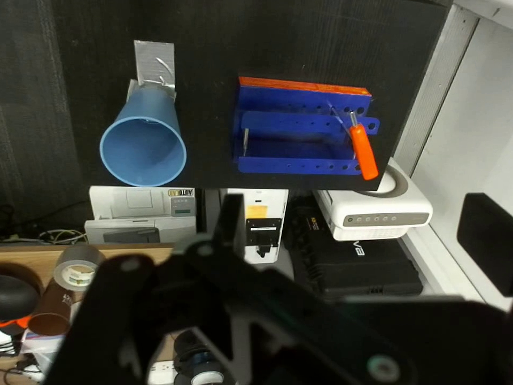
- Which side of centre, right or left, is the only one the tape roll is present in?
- left
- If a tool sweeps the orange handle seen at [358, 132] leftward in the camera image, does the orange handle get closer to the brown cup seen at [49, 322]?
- yes
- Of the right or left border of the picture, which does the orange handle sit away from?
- left
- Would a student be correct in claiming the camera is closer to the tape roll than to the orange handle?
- no
